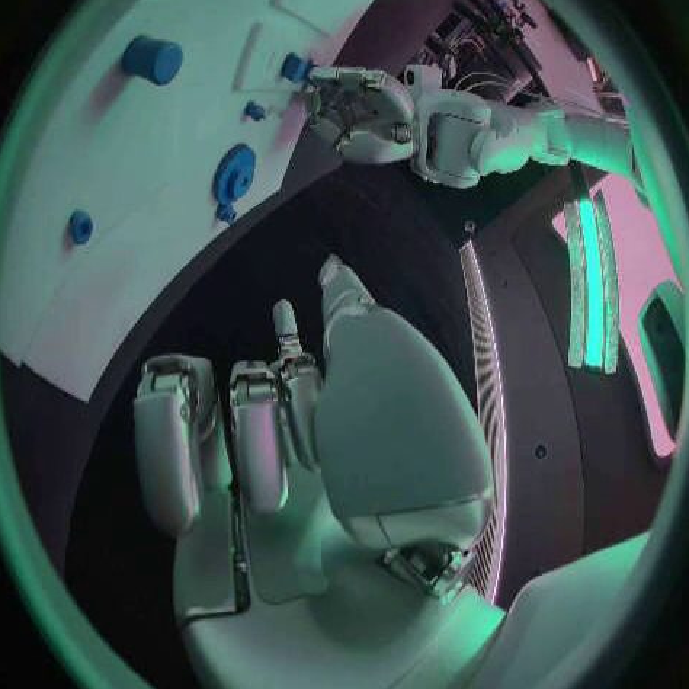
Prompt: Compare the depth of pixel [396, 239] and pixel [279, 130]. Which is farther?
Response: pixel [396, 239]

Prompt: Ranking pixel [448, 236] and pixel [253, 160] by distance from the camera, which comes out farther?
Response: pixel [448, 236]

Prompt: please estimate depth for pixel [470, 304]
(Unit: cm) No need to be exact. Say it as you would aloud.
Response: one hundred eighty-three centimetres

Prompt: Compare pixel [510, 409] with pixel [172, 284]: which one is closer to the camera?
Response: pixel [172, 284]

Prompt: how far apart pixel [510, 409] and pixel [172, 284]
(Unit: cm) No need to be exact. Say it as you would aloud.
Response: one hundred seventy-eight centimetres

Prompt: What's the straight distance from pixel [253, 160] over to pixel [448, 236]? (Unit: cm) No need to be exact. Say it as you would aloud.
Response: two hundred seventy-five centimetres

